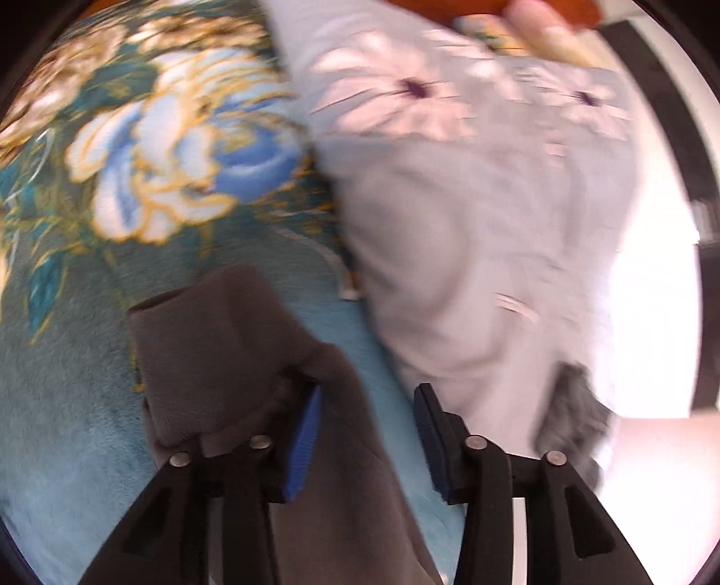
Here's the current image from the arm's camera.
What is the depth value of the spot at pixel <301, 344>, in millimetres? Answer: roughly 137 millimetres
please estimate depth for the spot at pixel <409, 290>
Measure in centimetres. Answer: roughly 17.2 centimetres
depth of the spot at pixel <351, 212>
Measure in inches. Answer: roughly 6.6 inches
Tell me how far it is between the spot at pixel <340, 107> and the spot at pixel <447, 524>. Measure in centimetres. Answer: roughly 40.8 centimetres
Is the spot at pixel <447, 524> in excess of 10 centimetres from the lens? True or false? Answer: true
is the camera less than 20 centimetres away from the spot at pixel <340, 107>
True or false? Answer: true
